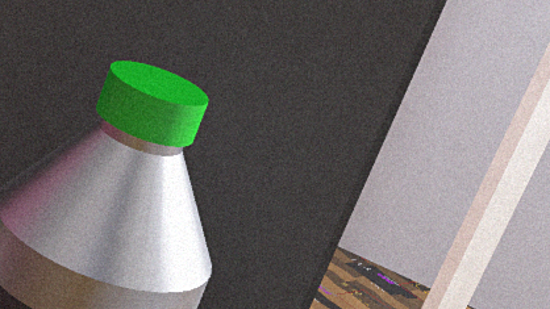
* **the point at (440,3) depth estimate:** 42.6 cm
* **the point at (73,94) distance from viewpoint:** 44.2 cm
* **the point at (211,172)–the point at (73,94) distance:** 5.5 cm
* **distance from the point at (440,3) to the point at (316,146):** 6.2 cm
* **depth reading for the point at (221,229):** 45.0 cm
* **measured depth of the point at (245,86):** 43.5 cm
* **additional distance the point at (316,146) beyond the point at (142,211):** 7.9 cm
